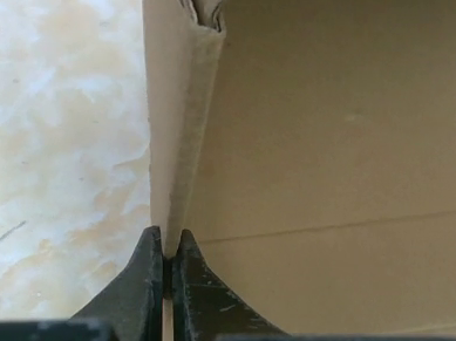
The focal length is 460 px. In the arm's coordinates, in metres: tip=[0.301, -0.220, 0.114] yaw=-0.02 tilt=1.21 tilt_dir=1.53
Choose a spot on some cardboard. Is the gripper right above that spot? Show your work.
Cardboard: pixel (345, 48)
Where the gripper would land: (167, 281)
Gap right in the picture ≈ 0.057 m
Gap up in the picture ≈ 0.063 m
Picture right, in the arm's axes = (cos(yaw), sin(yaw)) = (cos(-0.02), sin(-0.02)) = (1.000, -0.020)
Picture up, in the arm's axes = (-sin(yaw), cos(yaw)) = (0.020, 1.000)
Move = gap right × picture right + gap up × picture up = 0.057 × (1.000, -0.020) + 0.063 × (0.020, 1.000) = (0.058, 0.062) m
Goal = tip + move = (0.301, -0.220) + (0.058, 0.062) = (0.359, -0.158) m
Length of the move = √(0.058² + 0.062²) = 0.085 m
Lined up (within 0.02 m)? 0.085 ≥ 0.02, so no
